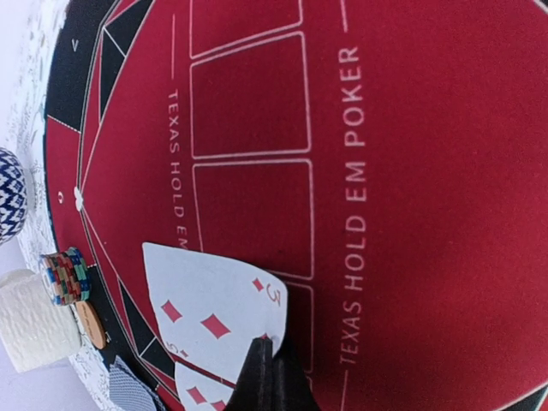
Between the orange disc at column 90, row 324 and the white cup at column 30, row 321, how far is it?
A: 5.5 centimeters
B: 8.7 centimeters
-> B
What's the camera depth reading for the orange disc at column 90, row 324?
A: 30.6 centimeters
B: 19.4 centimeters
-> B
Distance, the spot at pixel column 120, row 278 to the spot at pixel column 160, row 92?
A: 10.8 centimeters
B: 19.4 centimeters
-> A
